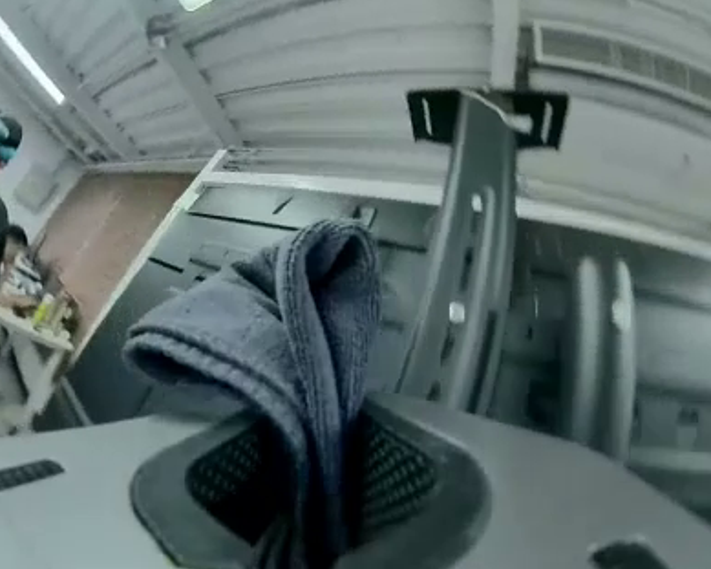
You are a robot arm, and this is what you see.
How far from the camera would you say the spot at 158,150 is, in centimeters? I'd estimate 262.6 cm.
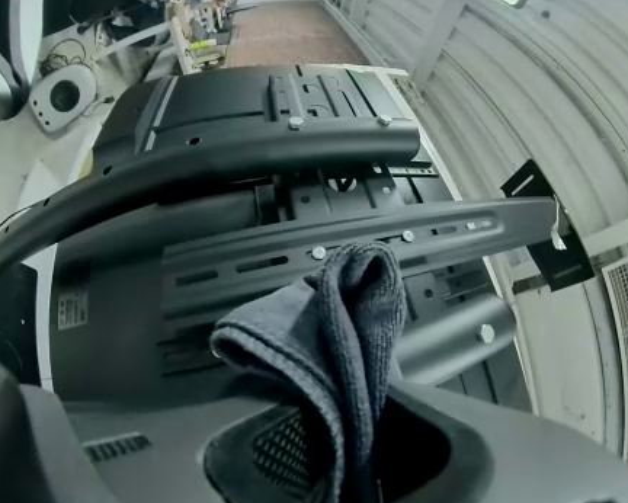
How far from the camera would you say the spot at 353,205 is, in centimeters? I'd estimate 22.0 cm.
